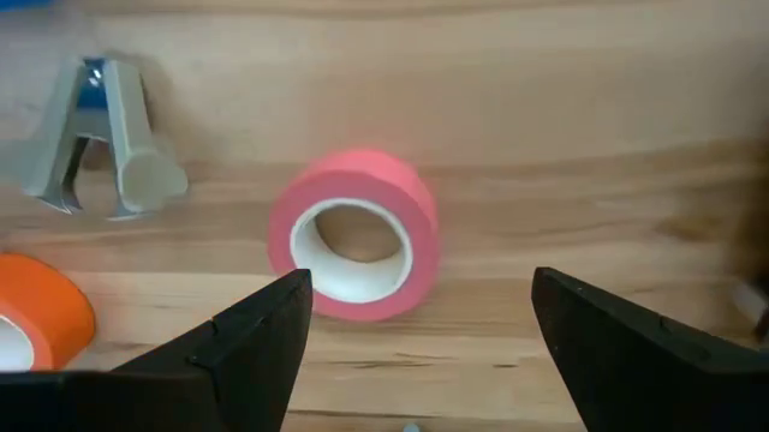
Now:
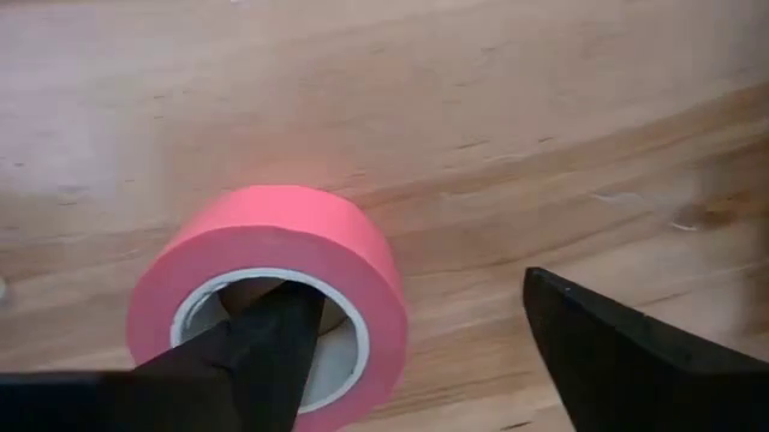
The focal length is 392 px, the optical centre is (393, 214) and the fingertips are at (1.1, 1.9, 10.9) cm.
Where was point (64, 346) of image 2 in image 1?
[214, 231]
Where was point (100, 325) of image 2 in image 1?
[239, 222]
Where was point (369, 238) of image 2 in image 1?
[425, 196]
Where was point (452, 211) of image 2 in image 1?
[484, 191]
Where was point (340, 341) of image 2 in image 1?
[394, 262]
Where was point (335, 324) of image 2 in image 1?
[393, 251]
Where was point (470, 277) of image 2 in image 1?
[487, 242]
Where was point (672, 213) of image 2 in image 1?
[654, 224]
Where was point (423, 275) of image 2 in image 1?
[454, 232]
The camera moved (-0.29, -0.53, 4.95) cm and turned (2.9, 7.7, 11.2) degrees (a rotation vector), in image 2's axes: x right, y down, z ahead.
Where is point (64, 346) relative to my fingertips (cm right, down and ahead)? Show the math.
Match in image 1: (214, 231)
Lens distortion: small
Without the rotation = (214, 231) rotated by (-2.9, -7.7, -11.2) degrees = (154, 296)
Disparity in x = 154 - 64 = 90 px
Pixels from centre = 154 - 393 = -239 px
Depth = (focal length * move right - pixels from centre * move ahead) / disparity = (392 * (-0.29) - (-239) * 4.95) / 90 = (-113.68 - (-1183.05)) / 90 = 1069.37 / 90 = 11.9 cm
Right of the camera = (x - centre x) * depth / focal length = (64 - 393) * 11.9 / 392 = -10.0 cm
Down from the camera = (y - centre y) * depth / focal length = (346 - 214) * 11.9 / 392 = 4.0 cm
From the fingertips = (right, down, depth) - fingertips = (-10.0, 4.0, 11.9) - (1.1, 1.9, 10.9) = (-11.1, 2.1, 1.0) cm
If I closed now, would that point be between the fingertips? no
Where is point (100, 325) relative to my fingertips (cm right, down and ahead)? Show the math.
Match in image 1: (239, 222)
Lens distortion: small
Without the rotation = (239, 222) rotated by (-2.9, -7.7, -11.2) degrees = (181, 280)
Disparity in x = 181 - 100 = 81 px
Pixels from centre = 181 - 393 = -212 px
Depth = (focal length * move right - pixels from centre * move ahead) / disparity = (392 * (-0.29) - (-212) * 4.95) / 81 = (-113.68 - (-1049.4)) / 81 = 935.72 / 81 = 11.6 cm
Right of the camera = (x - centre x) * depth / focal length = (100 - 393) * 11.6 / 392 = -8.7 cm
Down from the camera = (y - centre y) * depth / focal length = (325 - 214) * 11.6 / 392 = 3.3 cm
From the fingertips = (right, down, depth) - fingertips = (-8.7, 3.3, 11.6) - (1.1, 1.9, 10.9) = (-9.8, 1.4, 0.7) cm
If I closed now, would that point be between the fingertips? no
